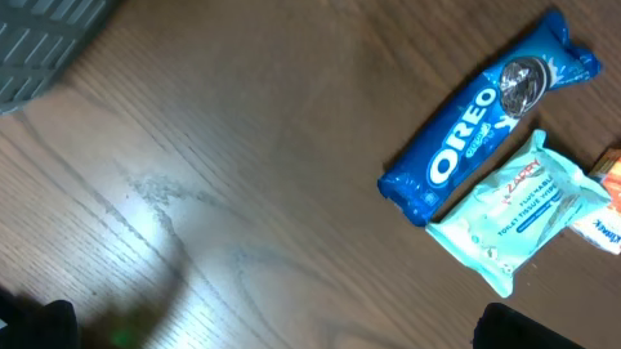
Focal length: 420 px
1. Give the depth of the spot at pixel (x=311, y=335) relative to the camera. Use inches. Digits only.
15.2
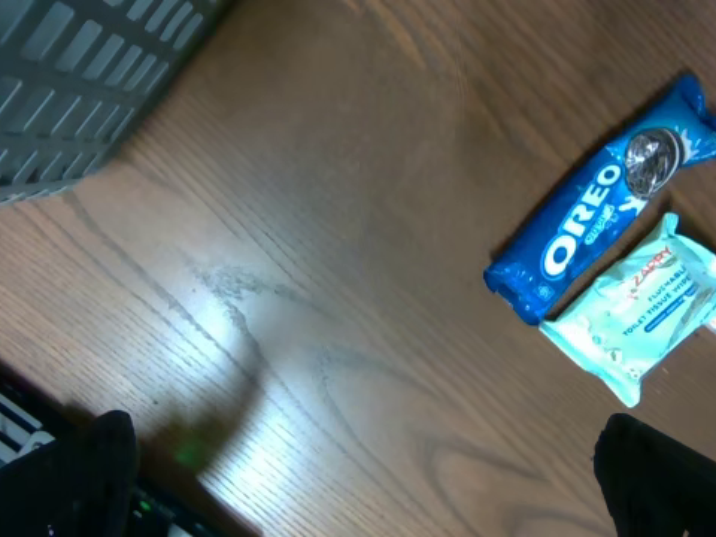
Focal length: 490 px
2. Give the depth of the spot at pixel (x=485, y=346) relative to the camera. Use inches. Digits only.
14.7
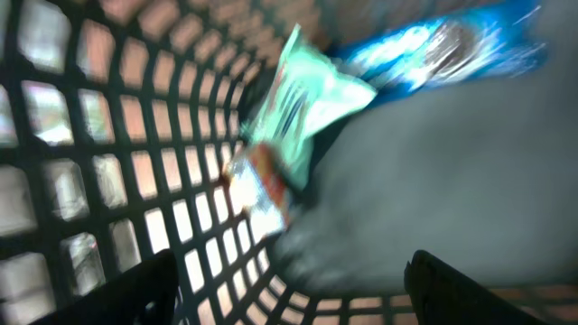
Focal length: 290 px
3. Give the depth of the spot at pixel (x=2, y=237) relative to the camera. Use inches. Digits only.
4.5
